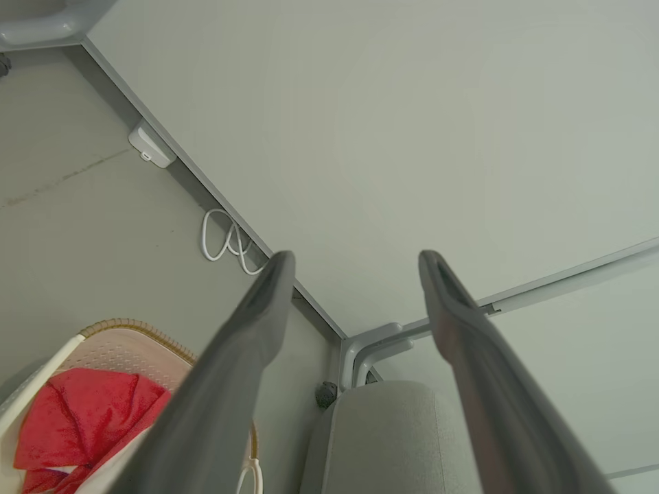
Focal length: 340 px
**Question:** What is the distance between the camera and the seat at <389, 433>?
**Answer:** 62.0 centimetres

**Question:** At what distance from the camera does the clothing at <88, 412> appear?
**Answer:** 39.2 centimetres

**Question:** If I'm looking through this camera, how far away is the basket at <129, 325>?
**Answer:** 41.5 centimetres

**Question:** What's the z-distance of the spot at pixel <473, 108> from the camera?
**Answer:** 58.3 centimetres

